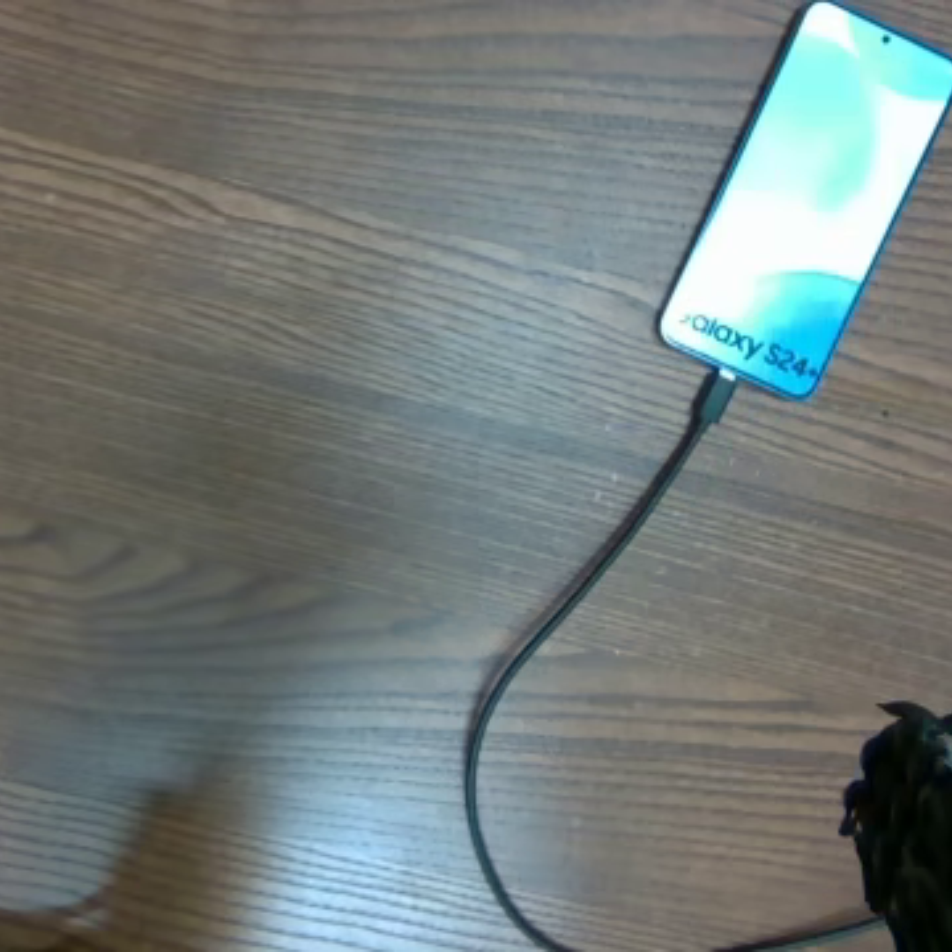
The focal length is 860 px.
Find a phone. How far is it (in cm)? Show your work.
Location: (860, 93)
Opposite edges: (734, 165), (886, 235)
Size in the image = sqrt((886 - 734)**2 + (235 - 165)**2) = 167 px
Actual size ~ 7.3 cm
Distance = focal length * actual size / size in the image = 860 * 7.3 / 167 = 37.6 cm
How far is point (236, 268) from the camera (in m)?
0.369
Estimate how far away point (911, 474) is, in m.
0.388
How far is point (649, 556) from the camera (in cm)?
38.8
